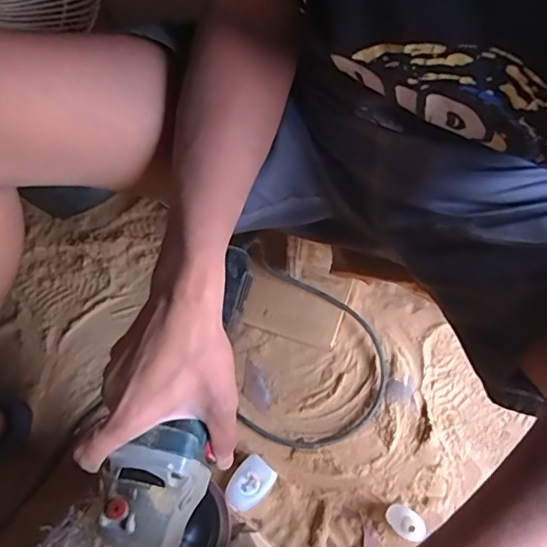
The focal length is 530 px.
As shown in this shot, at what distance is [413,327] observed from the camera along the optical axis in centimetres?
71.3

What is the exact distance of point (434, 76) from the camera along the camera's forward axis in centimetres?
29.3

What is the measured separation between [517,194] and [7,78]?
39.1cm

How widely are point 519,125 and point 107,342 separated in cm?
60.5

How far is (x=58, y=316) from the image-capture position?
0.764 meters

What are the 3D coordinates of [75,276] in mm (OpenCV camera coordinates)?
(-293, 5, 791)

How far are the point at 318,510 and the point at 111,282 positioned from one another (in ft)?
1.402

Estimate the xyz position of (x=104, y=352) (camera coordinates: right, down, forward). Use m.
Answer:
(-0.232, 0.109, 0.731)

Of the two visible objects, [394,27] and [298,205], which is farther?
[298,205]

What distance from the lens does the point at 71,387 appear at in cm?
71.5

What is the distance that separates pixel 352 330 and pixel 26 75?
1.613ft

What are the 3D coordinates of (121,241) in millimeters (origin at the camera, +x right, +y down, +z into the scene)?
(-231, -48, 807)

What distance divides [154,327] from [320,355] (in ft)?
1.211

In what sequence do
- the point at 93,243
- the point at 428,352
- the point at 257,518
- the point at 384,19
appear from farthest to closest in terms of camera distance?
1. the point at 93,243
2. the point at 428,352
3. the point at 257,518
4. the point at 384,19

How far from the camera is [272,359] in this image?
2.337 ft

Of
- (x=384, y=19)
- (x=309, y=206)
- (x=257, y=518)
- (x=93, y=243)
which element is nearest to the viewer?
(x=384, y=19)

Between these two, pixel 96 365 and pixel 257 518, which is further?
pixel 96 365

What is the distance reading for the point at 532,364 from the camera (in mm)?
395

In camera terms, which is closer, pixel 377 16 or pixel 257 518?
pixel 377 16

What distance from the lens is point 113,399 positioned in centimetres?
37.0

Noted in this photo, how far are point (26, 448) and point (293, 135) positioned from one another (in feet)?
1.756

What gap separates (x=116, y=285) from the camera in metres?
0.780

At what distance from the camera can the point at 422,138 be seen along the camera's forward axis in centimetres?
38.8
